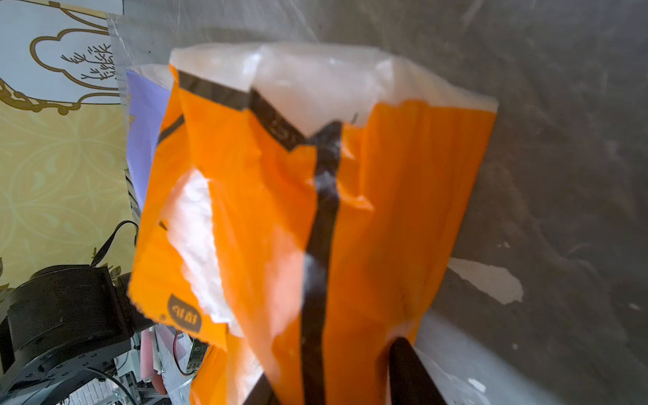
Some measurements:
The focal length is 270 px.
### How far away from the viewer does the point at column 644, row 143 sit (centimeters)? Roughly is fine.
The camera is separated from the point at column 644, row 143 by 6 cm.

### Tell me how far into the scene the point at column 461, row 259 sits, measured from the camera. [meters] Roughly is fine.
The z-distance from the camera to the point at column 461, row 259 is 0.10 m.

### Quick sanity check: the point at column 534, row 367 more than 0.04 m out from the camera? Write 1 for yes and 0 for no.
1

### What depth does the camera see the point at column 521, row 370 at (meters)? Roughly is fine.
The z-distance from the camera to the point at column 521, row 370 is 0.09 m.

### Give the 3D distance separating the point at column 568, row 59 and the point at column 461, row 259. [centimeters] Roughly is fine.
The point at column 568, row 59 and the point at column 461, row 259 sit about 7 cm from each other.

